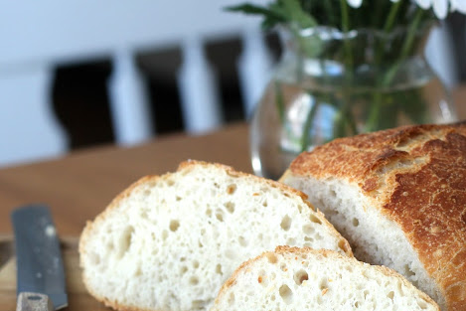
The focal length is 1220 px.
Prompt: At what distance from the camera does the knife at (39, 304) appear? Reply in plain English.
Response: The image puts the knife at (39, 304) at a depth of 813 mm.

Prompt: Depth reading at the clear glass jar at (344, 91)? Reply in plain English.
Response: The clear glass jar at (344, 91) sits 905 mm from the camera.

